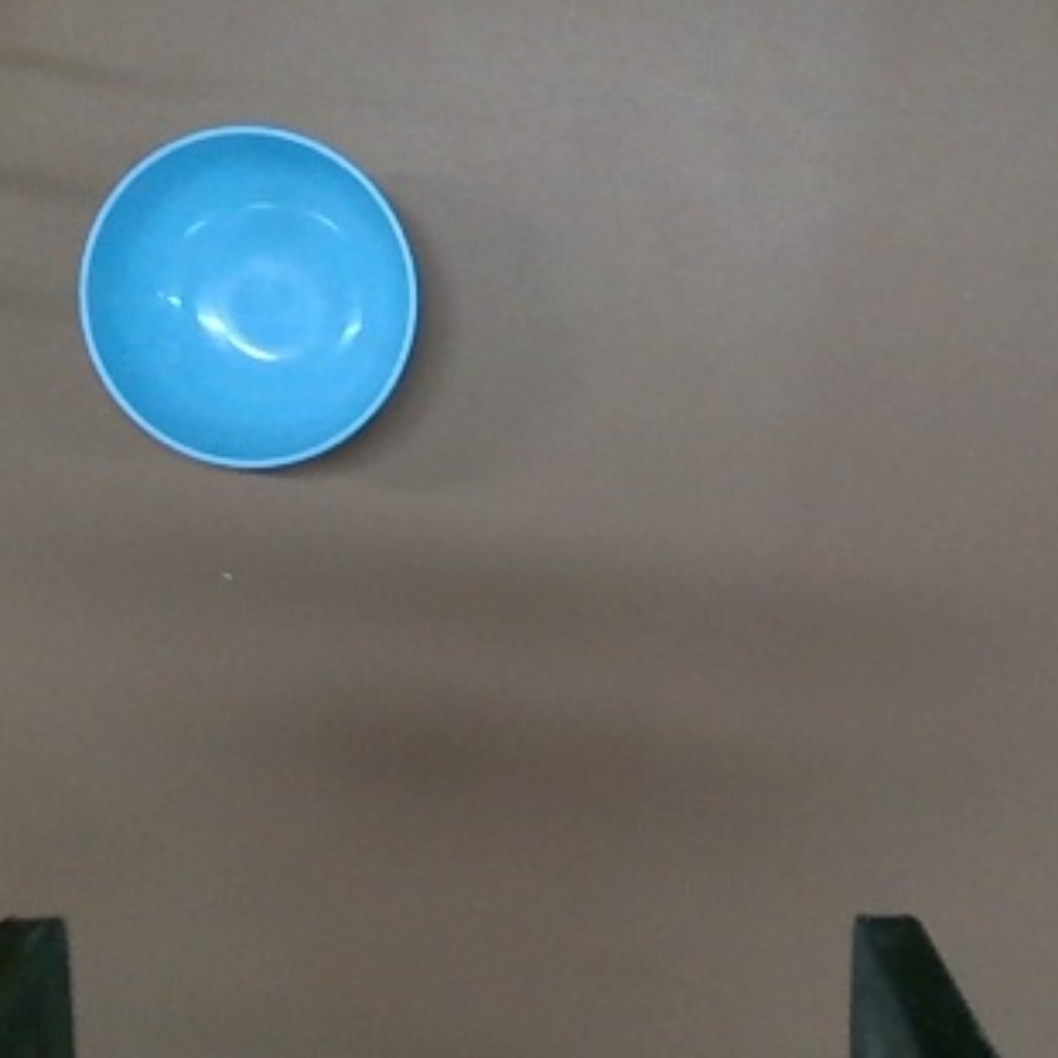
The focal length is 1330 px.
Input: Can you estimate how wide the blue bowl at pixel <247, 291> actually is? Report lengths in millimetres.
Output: 134 mm.
